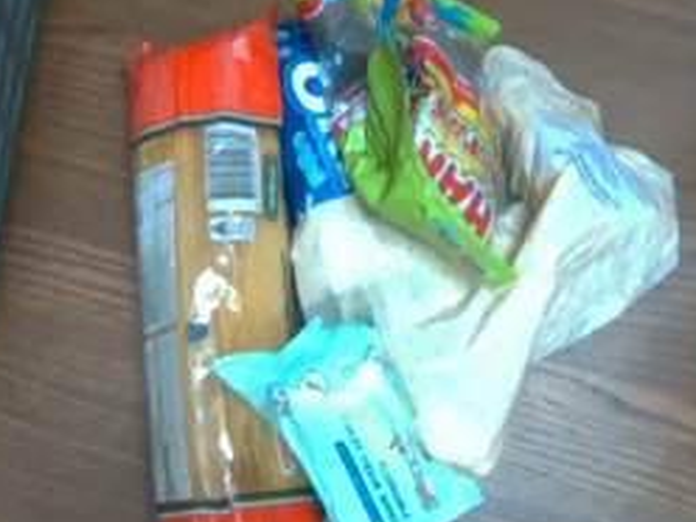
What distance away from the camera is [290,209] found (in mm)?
455

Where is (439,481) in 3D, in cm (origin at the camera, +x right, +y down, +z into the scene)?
(4.1, 9.9, 41.4)

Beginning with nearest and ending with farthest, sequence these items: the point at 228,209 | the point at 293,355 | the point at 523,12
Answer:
the point at 293,355, the point at 228,209, the point at 523,12

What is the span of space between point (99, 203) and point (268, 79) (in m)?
0.111

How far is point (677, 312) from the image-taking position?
0.476 meters

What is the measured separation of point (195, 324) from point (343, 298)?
2.80 inches

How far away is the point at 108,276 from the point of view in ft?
1.537

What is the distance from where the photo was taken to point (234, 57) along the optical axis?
1.477 feet

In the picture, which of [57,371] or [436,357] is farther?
[57,371]

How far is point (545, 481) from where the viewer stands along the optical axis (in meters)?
0.453

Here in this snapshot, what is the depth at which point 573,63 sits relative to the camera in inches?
20.07

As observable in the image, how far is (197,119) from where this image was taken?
440 mm

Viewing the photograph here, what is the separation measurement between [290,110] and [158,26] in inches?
4.16

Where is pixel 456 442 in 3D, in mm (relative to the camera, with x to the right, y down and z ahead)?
(50, 85, 430)

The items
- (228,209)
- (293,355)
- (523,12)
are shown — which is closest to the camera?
(293,355)

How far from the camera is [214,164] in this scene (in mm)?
433

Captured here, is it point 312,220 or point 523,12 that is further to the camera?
point 523,12

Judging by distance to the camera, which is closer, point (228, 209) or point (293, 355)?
point (293, 355)

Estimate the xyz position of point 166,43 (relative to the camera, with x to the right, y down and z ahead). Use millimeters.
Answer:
(-101, -120, 502)

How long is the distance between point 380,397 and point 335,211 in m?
0.097

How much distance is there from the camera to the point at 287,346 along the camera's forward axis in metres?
0.400

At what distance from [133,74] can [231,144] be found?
0.252 feet

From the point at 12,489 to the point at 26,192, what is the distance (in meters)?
0.153
